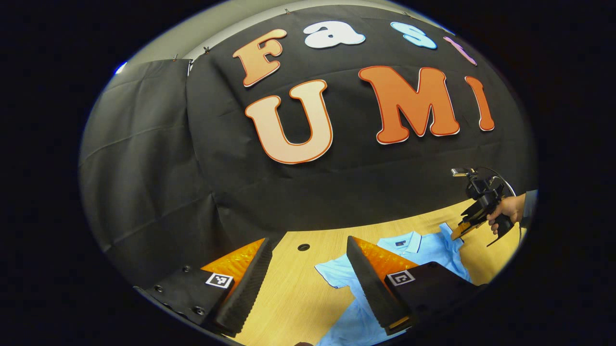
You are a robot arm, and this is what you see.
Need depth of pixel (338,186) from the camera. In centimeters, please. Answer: 58.4
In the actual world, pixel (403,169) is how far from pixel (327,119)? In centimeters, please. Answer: 34.2
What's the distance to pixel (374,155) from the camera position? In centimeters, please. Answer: 49.3
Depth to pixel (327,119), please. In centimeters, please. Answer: 48.0
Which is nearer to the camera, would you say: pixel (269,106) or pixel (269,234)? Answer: pixel (269,106)
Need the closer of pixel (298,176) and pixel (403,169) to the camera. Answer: pixel (403,169)
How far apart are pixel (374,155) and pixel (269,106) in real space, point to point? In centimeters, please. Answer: 43.7
